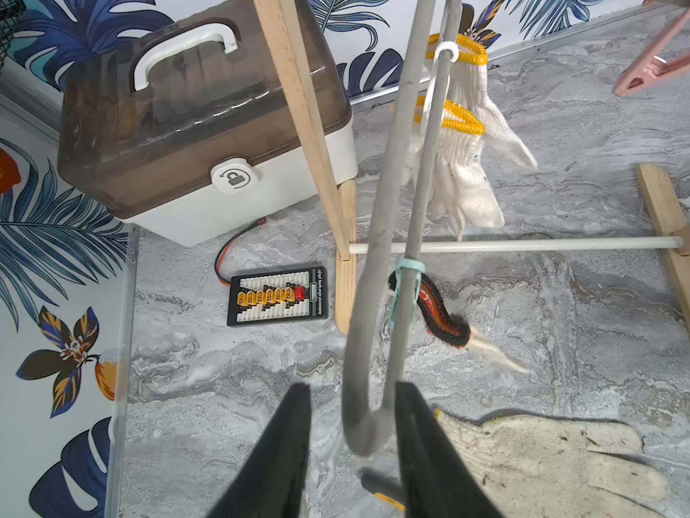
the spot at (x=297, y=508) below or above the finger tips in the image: Below.
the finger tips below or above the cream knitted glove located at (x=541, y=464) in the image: Above.
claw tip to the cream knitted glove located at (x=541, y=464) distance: 37 centimeters.
